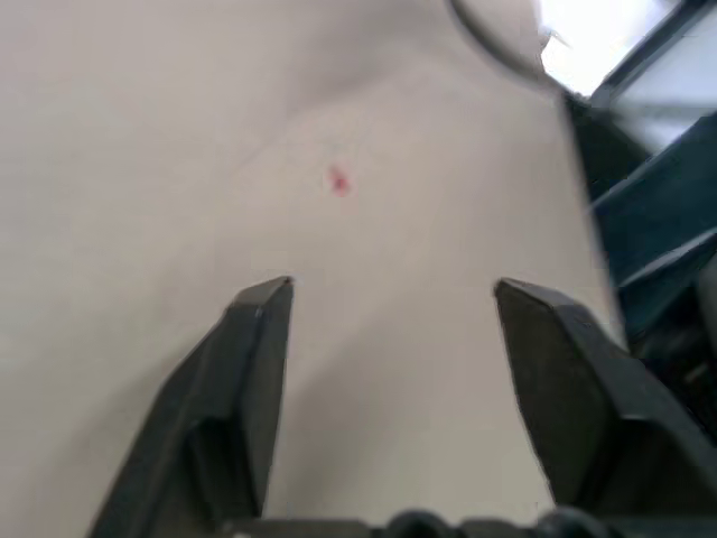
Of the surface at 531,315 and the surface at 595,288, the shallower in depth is the surface at 531,315.
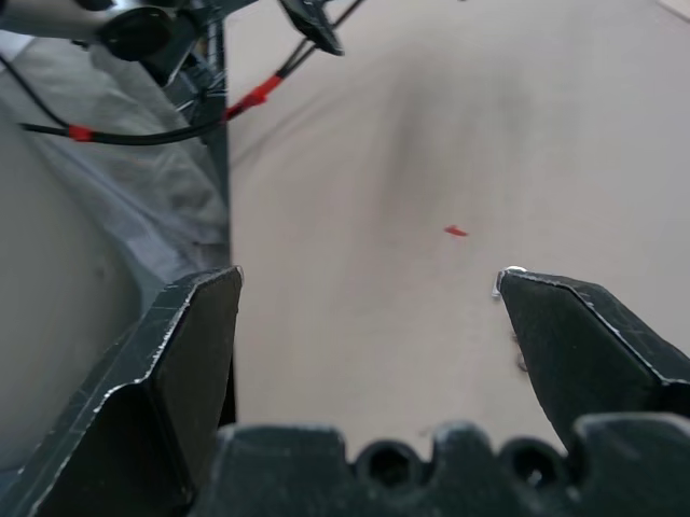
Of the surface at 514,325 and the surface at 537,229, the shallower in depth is the surface at 514,325.
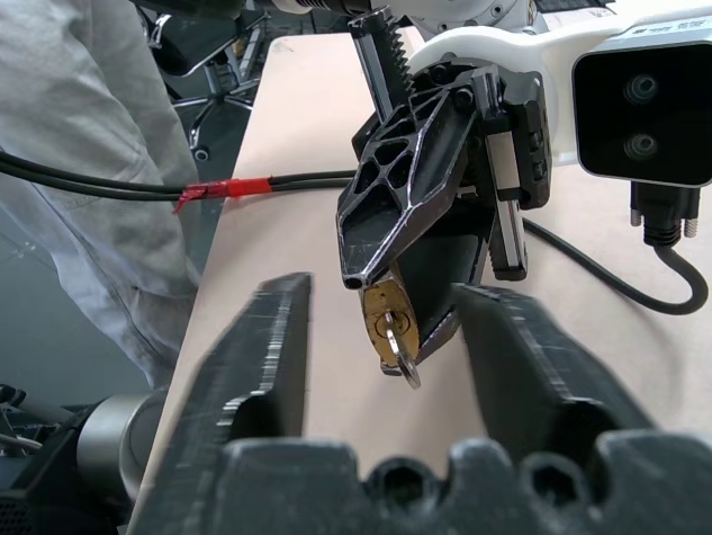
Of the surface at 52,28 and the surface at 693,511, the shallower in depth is the surface at 693,511.
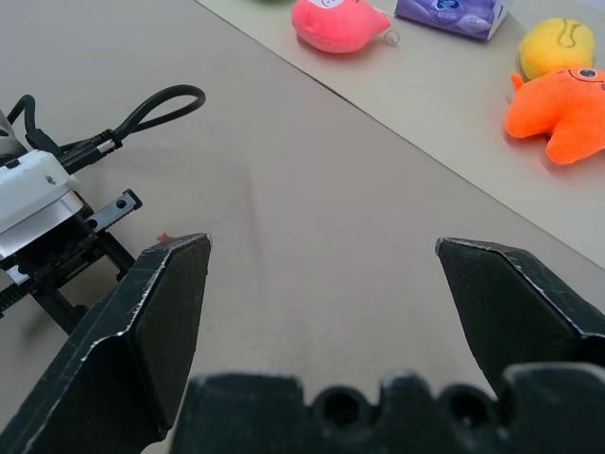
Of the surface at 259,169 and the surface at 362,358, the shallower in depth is the surface at 362,358.
